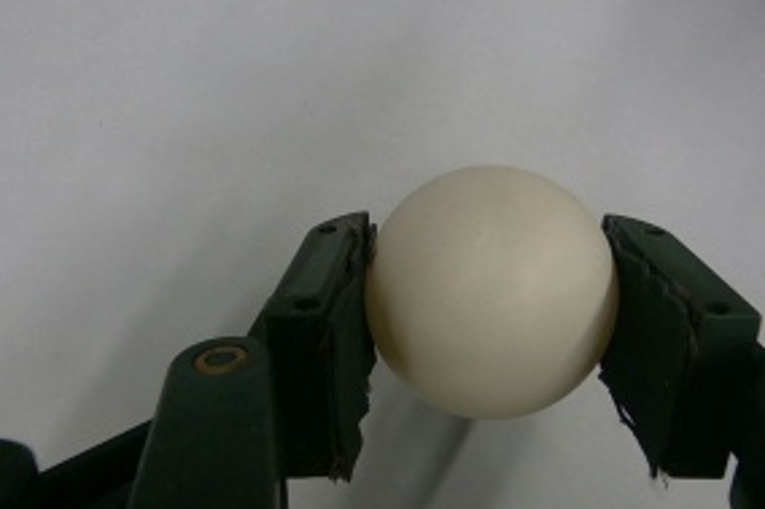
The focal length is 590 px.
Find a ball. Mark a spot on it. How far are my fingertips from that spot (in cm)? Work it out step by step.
Where the fingertips would meet: at (481, 281), depth: about 11.4 cm
Ball: at (491, 276), depth: about 7.1 cm
Ahead = object depth - fingertip depth = 7.1 - 11.4 = -4.3 cm
Right of the fingertips: about -0.2 cm
Down from the fingertips: about -0.3 cm
Distance = sqrt(ahead^2 + right^2 + down^2) = sqrt((-4.3)^2 + (-0.2)^2 + (-0.3)^2) = 4.3 cm
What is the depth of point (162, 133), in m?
0.151
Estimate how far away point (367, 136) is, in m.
0.155
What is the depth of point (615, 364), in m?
0.084
